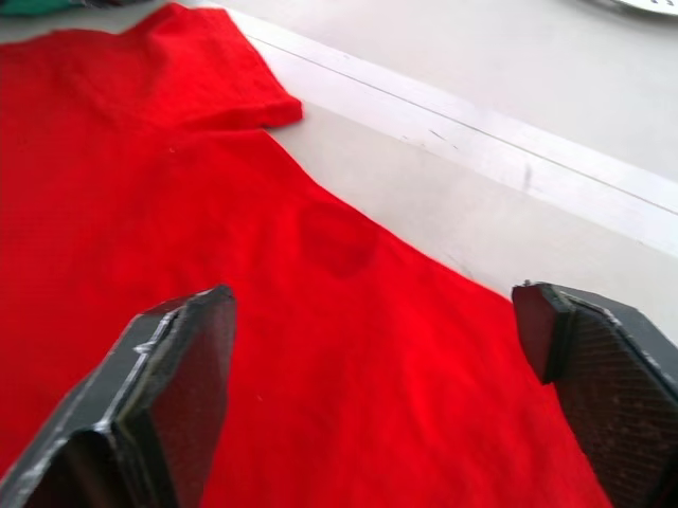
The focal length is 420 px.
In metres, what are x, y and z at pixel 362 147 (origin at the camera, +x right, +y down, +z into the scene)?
(0.012, -0.052, 0.207)

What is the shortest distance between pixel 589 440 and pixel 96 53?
11.11 inches

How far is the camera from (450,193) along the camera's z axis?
0.634 feet

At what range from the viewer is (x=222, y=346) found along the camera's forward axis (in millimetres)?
87

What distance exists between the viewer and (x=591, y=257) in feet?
0.58

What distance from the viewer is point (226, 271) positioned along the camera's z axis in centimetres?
16.0

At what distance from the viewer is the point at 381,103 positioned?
227 mm

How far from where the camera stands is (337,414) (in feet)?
0.43

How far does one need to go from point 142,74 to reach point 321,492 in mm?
221

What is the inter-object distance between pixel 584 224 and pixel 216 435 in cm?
17.9

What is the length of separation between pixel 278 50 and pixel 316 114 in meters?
0.06

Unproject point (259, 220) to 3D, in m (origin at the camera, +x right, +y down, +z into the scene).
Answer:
(-0.034, -0.013, 0.175)

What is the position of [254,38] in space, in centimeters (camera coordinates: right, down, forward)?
(-5.2, -13.1, 25.4)

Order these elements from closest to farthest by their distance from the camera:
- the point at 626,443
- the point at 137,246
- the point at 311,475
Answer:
1. the point at 626,443
2. the point at 311,475
3. the point at 137,246

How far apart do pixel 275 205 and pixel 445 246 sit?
7.5 centimetres

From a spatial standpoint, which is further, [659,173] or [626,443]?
[659,173]

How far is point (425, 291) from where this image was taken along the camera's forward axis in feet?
0.53

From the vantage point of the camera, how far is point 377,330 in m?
0.15

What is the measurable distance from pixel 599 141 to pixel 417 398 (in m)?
0.18

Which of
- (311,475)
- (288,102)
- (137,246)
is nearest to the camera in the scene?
(311,475)

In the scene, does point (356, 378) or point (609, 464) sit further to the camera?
point (356, 378)

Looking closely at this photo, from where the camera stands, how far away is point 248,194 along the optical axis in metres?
0.18
